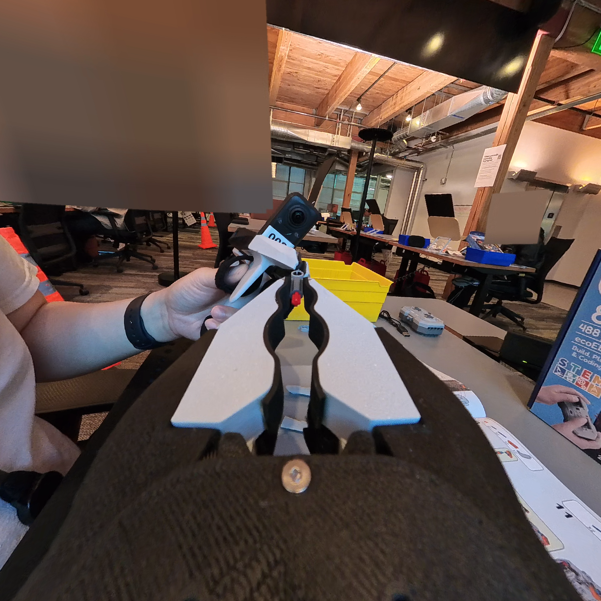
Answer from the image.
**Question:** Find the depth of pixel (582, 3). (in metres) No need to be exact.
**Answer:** 2.45 m

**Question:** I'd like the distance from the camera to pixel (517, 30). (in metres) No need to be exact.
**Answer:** 2.46 m

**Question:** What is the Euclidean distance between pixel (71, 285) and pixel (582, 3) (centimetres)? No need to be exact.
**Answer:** 550 cm

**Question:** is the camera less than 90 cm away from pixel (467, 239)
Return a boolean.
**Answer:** False

